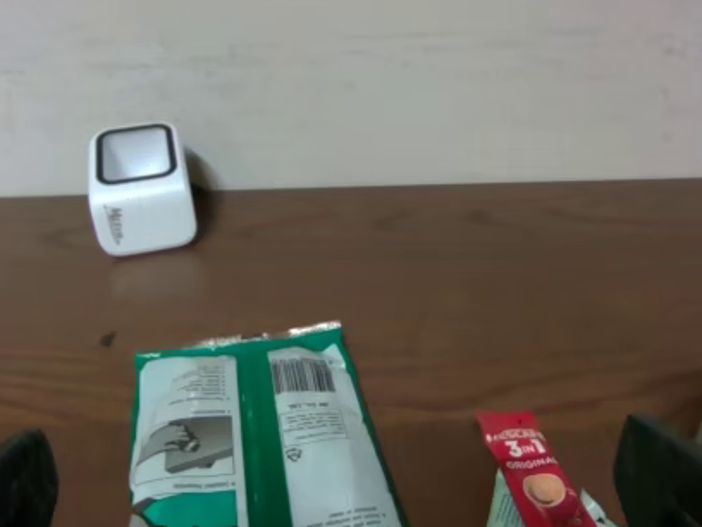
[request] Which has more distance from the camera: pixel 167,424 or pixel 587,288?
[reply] Pixel 587,288
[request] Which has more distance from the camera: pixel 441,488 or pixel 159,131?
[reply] Pixel 159,131
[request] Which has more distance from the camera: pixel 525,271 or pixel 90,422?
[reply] Pixel 525,271
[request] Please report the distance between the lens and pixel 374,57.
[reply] 545 millimeters
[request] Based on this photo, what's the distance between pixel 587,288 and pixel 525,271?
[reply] 48 millimeters
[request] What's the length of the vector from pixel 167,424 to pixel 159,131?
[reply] 336 millimeters
